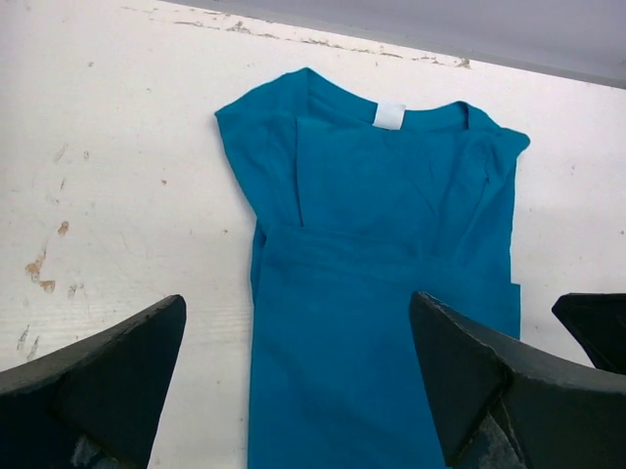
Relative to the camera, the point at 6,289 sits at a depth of 231 millimetres.
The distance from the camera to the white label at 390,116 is 346 millimetres.
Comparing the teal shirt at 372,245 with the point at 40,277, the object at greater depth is the teal shirt at 372,245.
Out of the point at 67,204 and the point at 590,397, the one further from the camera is the point at 67,204.
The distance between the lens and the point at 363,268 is 289 millimetres.
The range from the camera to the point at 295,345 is 264 millimetres.
